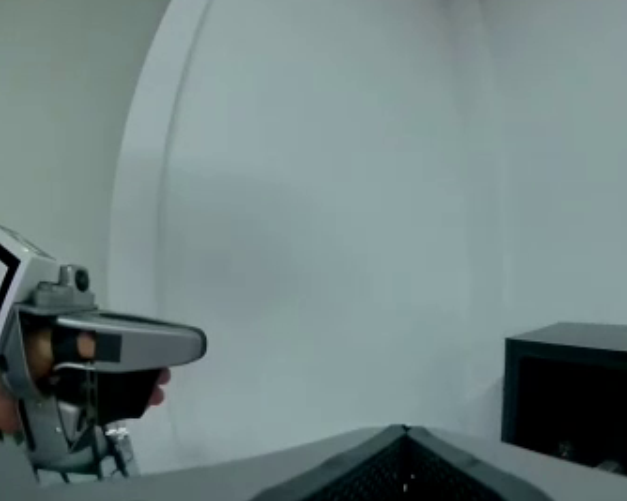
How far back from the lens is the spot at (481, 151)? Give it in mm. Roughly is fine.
885 mm
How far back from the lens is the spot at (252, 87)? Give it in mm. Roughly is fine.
724 mm
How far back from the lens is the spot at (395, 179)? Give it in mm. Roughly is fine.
839 mm
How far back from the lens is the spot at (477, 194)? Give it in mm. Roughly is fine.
882 mm
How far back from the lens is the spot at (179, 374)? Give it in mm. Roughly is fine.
570 mm
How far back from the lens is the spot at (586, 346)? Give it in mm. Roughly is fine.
316 mm
